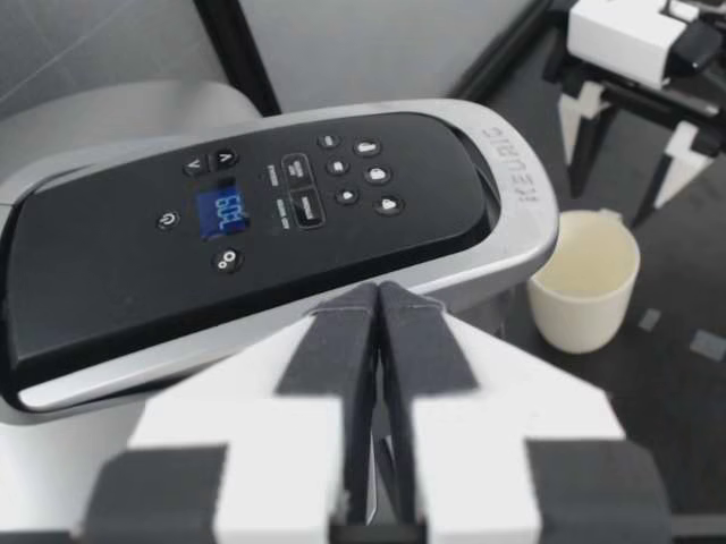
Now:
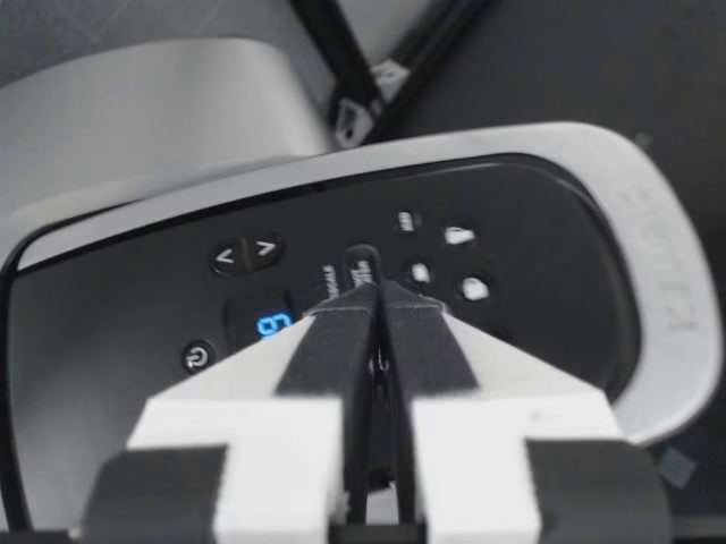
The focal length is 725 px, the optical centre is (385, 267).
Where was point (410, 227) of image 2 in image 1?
[331, 143]
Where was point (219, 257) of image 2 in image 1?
[190, 165]
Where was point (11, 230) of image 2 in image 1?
[31, 172]
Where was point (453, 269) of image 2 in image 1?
[362, 164]
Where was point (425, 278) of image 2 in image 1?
[341, 169]
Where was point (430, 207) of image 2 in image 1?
[346, 134]
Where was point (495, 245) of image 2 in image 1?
[392, 153]
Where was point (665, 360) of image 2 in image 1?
[518, 218]
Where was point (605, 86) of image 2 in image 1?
hidden
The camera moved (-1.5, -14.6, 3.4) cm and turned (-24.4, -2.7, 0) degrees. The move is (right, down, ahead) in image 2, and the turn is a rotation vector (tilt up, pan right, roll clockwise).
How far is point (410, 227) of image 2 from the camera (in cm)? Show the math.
Match in image 1: (331, 143)
Lens distortion: small
With the camera's turn undone = (331, 143) rotated by (24.4, 2.7, 0) degrees = (359, -223)
Parallax in y = -223 − 227 = -450 px
Pixels from centre = -223 − 267 = -490 px
Depth = (focal length × move down − pixels from centre × move ahead) ÷ parallax = (725 × (-14.6) − (-490) × 3.4) ÷ (-450) = (-10585 − (-1666)) ÷ (-450) = -8919 ÷ (-450) = 19.8 cm
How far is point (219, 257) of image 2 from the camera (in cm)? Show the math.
Match in image 1: (190, 165)
Lens distortion: small
With the camera's turn undone = (190, 165) rotated by (24.4, 2.7, 0) degrees = (197, -189)
Parallax in y = -189 − 257 = -446 px
Pixels from centre = -189 − 267 = -456 px
Depth = (focal length × move down − pixels from centre × move ahead) ÷ parallax = (725 × (-14.6) − (-456) × 3.4) ÷ (-446) = (-10585 − (-1550.4)) ÷ (-446) = -9034.6 ÷ (-446) = 20.3 cm
